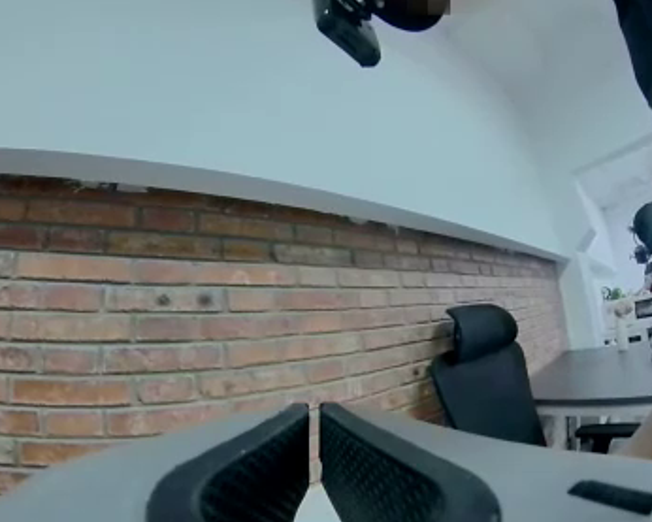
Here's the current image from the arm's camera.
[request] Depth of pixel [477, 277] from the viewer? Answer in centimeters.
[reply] I'd say 119.4 cm.
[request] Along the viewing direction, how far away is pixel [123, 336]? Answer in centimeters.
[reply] 45.9 cm, roughly.
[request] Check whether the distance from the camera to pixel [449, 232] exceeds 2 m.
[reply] No
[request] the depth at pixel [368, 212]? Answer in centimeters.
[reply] That's 77.8 cm.
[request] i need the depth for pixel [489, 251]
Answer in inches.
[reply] Depth: 52.1 in.
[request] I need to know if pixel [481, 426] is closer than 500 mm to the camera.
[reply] No
